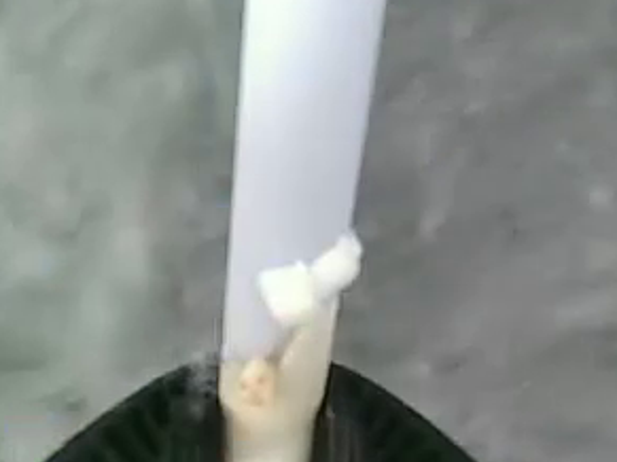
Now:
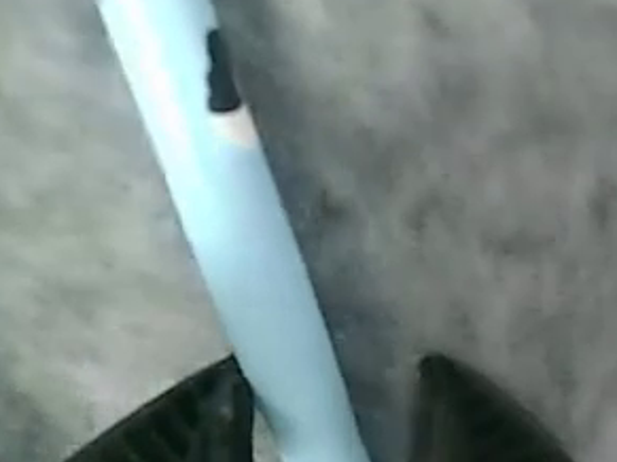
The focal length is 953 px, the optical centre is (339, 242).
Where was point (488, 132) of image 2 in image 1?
out of view
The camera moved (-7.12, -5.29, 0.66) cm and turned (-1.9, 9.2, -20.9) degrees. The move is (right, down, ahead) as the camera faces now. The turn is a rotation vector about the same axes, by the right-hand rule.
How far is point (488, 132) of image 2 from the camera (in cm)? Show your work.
In image 1: out of view, so can't triangulate
Depth ≈ 10.6 cm
